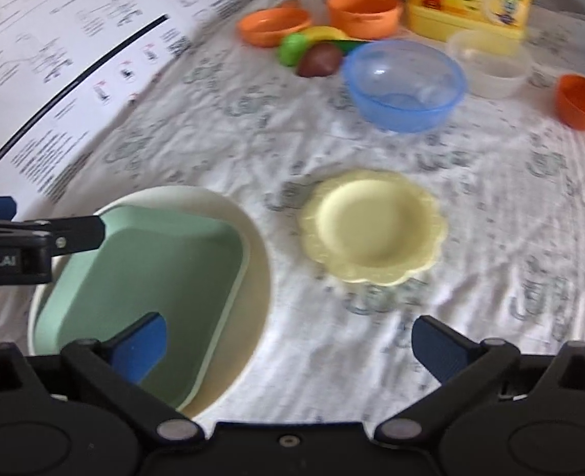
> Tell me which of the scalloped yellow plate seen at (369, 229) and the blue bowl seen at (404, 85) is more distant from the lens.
I think the blue bowl.
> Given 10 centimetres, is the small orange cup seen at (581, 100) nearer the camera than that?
no
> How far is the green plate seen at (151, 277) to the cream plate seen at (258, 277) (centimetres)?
That's roughly 8.4 centimetres.
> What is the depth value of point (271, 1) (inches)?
Roughly 19.3 inches from the viewpoint.
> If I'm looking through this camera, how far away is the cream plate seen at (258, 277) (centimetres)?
About 22.7 centimetres from the camera.
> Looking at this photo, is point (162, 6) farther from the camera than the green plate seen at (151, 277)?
yes
